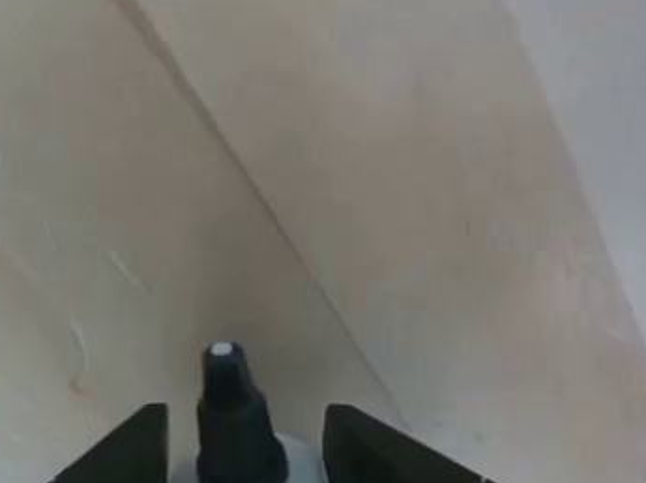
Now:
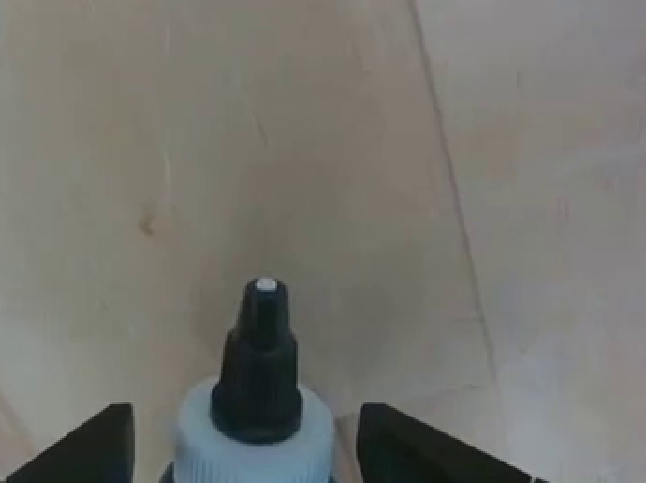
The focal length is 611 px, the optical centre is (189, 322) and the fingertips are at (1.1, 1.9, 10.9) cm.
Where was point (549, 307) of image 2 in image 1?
[449, 383]
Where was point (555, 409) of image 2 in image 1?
[487, 467]
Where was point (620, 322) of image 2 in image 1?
[516, 383]
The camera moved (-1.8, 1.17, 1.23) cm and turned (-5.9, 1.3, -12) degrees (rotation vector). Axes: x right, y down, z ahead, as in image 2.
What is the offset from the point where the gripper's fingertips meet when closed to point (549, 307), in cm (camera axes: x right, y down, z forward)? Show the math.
Match in image 1: (449, 383)
Lens distortion: small
Corrected for the turn = (449, 383) rotated by (5.9, -1.3, 12) degrees = (419, 370)
Shift in x = 419 - 549 = -130 px
Pixels from centre = 419 - 189 = 230 px
Depth = (focal length · move right - pixels from centre · move ahead) / shift = (611 · (-1.8) - 230 · 1.23) / (-130) = (-1099.8 - 282.9) / (-130) = -1382.7 / (-130) = 10.6 cm
Right of the camera = (x - centre x) · depth / focal length = (549 - 189) · 10.6 / 611 = 6.2 cm
Down from the camera = (y - centre y) · depth / focal length = (307 - 322) · 10.6 / 611 = -0.3 cm
Offset = (right, down, depth) - fingertips = (6.2, -0.3, 10.6) - (1.1, 1.9, 10.9) = (5.1, -2.2, -0.3) cm
Between the fingers? no
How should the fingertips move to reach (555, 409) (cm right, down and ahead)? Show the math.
Match in image 1: (487, 467)
Lens distortion: small
Corrected for the turn = (487, 467) rotated by (5.9, -1.3, 12) degrees = (435, 456)
Shift in x = 435 - 555 = -120 px
Pixels from centre = 435 - 189 = 246 px
Depth = (focal length · move right - pixels from centre · move ahead) / shift = (611 · (-1.8) - 246 · 1.23) / (-120) = (-1099.8 - 302.58) / (-120) = -1402.38 / (-120) = 11.7 cm
Right of the camera = (x - centre x) · depth / focal length = (555 - 189) · 11.7 / 611 = 7.0 cm
Down from the camera = (y - centre y) · depth / focal length = (409 - 322) · 11.7 / 611 = 1.7 cm
Offset = (right, down, depth) - fingertips = (7.0, 1.7, 11.7) - (1.1, 1.9, 10.9) = (5.9, -0.2, 0.8) cm
Between the fingers? no
